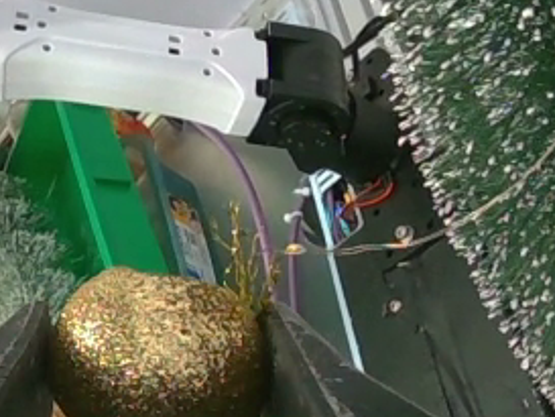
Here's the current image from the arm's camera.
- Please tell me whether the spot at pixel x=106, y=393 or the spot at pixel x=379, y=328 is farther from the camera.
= spot at pixel x=379, y=328
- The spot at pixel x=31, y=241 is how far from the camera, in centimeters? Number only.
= 76.3
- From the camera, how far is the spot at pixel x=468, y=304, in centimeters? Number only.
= 56.2
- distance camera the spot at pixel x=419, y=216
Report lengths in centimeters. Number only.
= 61.5
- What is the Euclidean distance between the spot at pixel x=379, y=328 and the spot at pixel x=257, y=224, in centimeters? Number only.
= 18.7
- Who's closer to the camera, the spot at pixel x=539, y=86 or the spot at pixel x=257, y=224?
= spot at pixel x=539, y=86
